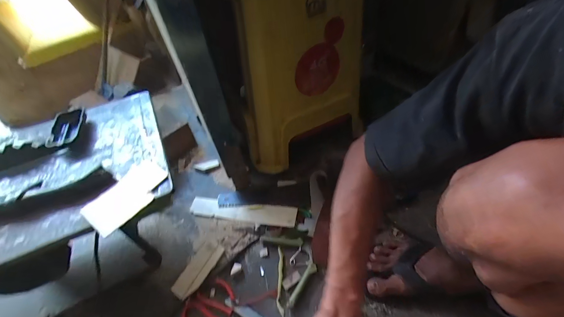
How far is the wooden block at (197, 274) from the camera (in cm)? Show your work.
Edges: (217, 243), (176, 297)
Physical size ≈ 14.5 cm
Size in the image = √((217 − 176)² + (297 − 243)²) = 68 px
Focal length ≈ 250 px
Distance = focal length × physical size ÷ size in the image = 250 × 14.5 ÷ 68 = 53.3 cm
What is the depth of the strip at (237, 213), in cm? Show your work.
Edges: (190, 206), (295, 217)
Physical size ≈ 26.8 cm
Size in the image = √((295 − 190)² + (217 − 206)²) = 106 px
Distance = focal length × physical size ÷ size in the image = 250 × 26.8 ÷ 106 = 63.2 cm
